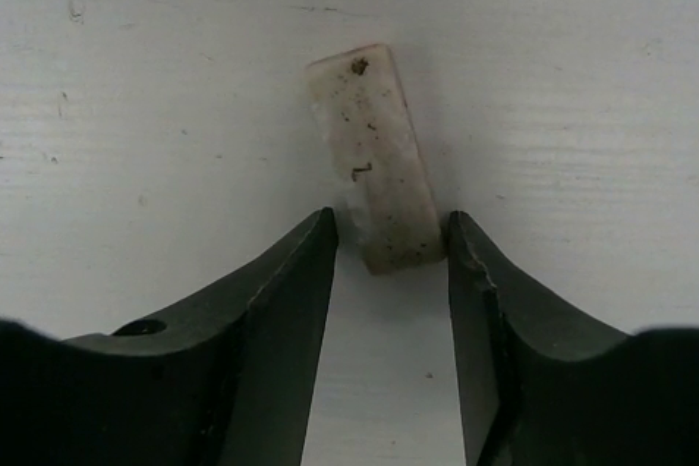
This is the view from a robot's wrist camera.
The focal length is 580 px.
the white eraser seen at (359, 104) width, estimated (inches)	0.8
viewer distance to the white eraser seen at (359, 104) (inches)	5.2
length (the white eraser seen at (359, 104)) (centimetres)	5.5
